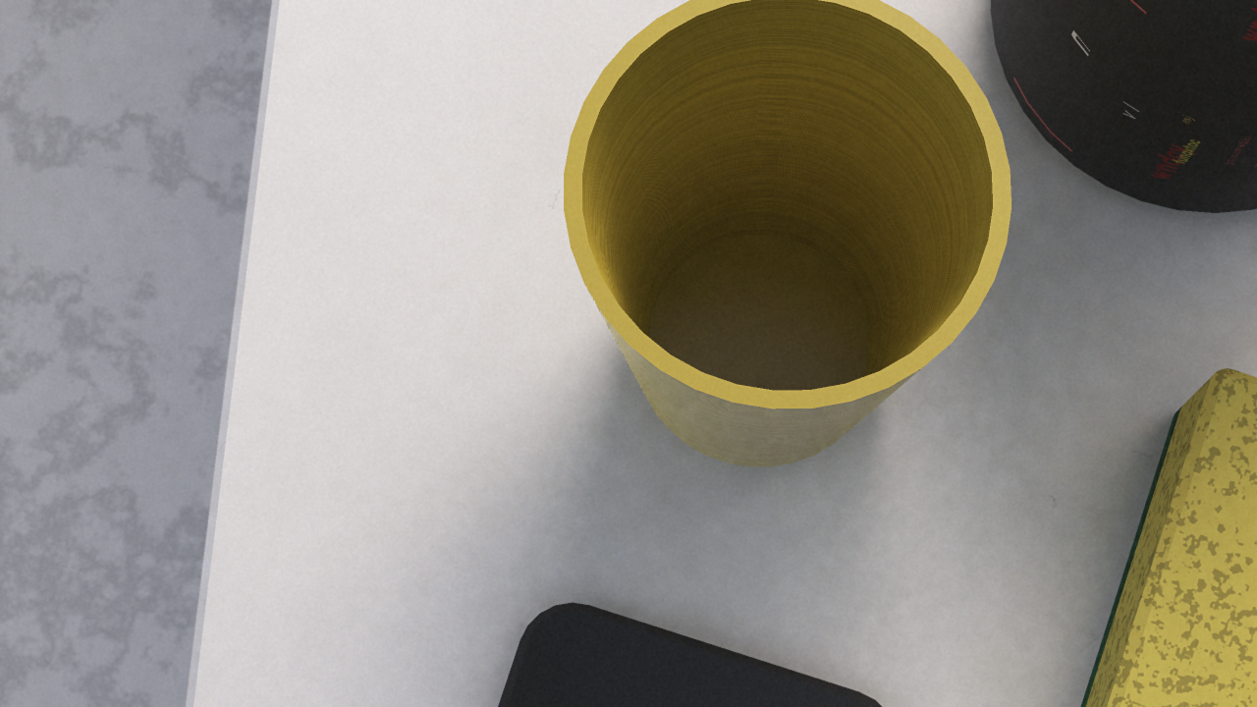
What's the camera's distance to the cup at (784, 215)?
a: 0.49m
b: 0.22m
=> a
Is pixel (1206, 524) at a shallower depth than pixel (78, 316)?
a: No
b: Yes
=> b
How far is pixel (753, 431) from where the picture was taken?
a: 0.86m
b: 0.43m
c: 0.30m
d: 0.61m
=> b
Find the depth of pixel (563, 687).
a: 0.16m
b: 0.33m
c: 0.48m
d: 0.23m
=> c
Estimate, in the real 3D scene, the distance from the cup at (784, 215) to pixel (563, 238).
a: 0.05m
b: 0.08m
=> a
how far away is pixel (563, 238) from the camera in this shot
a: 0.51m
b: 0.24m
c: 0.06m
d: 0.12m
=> a
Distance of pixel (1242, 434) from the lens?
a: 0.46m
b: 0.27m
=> a
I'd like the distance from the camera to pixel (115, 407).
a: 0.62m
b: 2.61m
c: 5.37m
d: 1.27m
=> d
